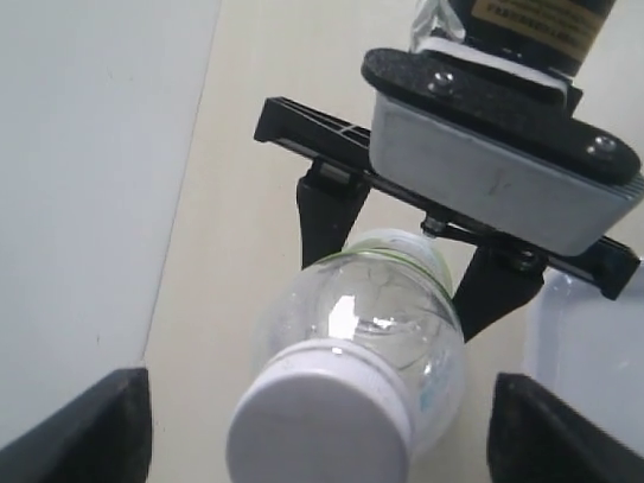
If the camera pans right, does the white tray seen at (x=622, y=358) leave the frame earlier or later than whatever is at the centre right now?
Later

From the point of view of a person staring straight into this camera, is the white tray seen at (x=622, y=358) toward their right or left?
Left

